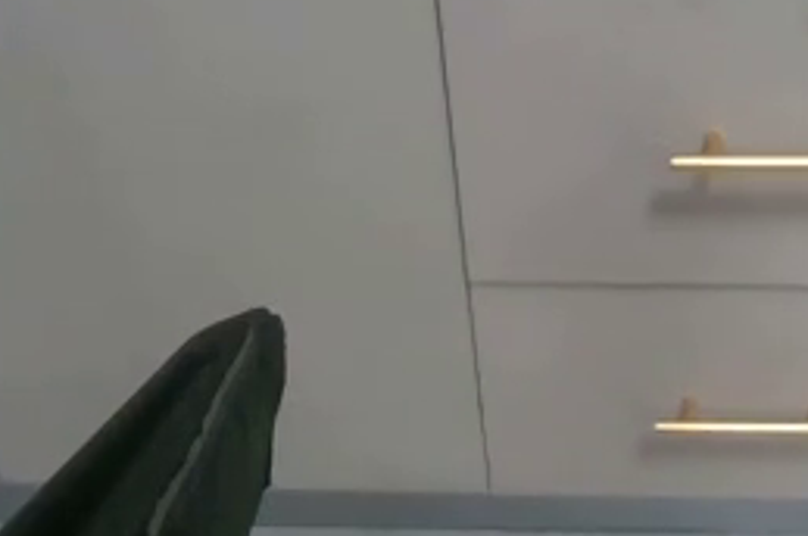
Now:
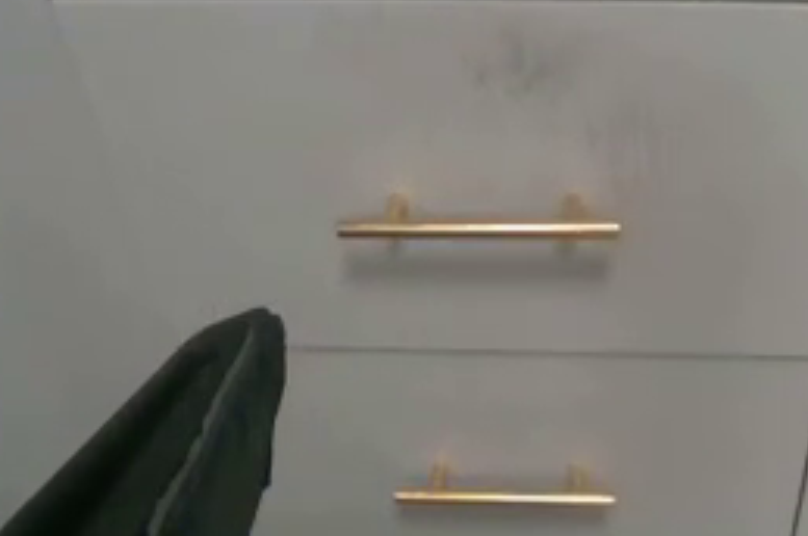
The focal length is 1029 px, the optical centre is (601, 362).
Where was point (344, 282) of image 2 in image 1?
[648, 215]
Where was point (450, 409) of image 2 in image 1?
[713, 343]
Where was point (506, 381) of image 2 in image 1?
[773, 315]
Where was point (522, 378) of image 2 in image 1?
[788, 312]
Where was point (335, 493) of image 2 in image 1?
[583, 429]
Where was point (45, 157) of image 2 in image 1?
[396, 99]
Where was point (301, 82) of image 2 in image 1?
[652, 27]
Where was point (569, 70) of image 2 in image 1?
out of view
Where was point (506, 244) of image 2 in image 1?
[805, 181]
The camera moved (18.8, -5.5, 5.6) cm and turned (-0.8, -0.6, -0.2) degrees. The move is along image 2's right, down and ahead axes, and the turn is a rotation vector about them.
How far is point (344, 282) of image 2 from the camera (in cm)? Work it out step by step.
In image 1: (648, 215)
Lens distortion: small
Corrected for the turn = (648, 215) rotated by (0.8, 0.6, 0.2) degrees = (659, 200)
Parallax in x = 659 - 344 = 315 px
Pixels from centre = 659 - 601 = 58 px
Depth = (focal length * move right - pixels from centre * move ahead) / parallax = (1029 * 18.8 - 58 * 5.6) / 315 = (19345.2 - 324.8) / 315 = 19020.4 / 315 = 60.4 cm
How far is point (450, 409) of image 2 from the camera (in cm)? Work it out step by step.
In image 1: (713, 343)
Lens distortion: small
Corrected for the turn = (713, 343) rotated by (0.8, 0.6, 0.2) degrees = (724, 329)
Parallax in x = 724 - 450 = 274 px
Pixels from centre = 724 - 601 = 123 px
Depth = (focal length * move right - pixels from centre * move ahead) / parallax = (1029 * 18.8 - 123 * 5.6) / 274 = (19345.2 - 688.8) / 274 = 18656.4 / 274 = 68.1 cm
